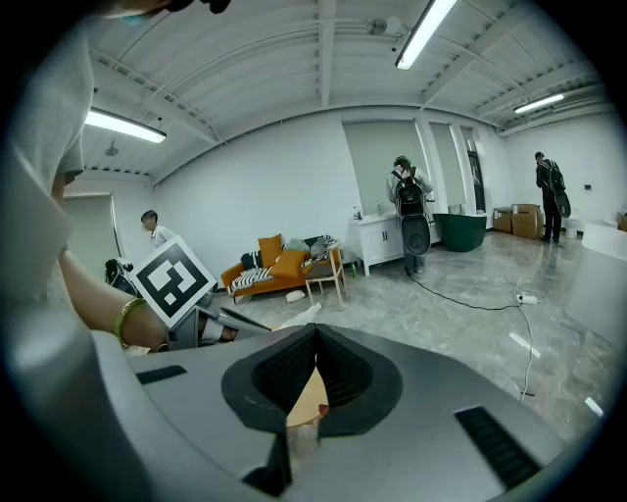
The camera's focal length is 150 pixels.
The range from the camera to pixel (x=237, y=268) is 2.22m.
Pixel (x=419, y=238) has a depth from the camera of 1.50m.
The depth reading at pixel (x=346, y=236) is 2.38m.
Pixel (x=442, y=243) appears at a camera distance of 2.32m.
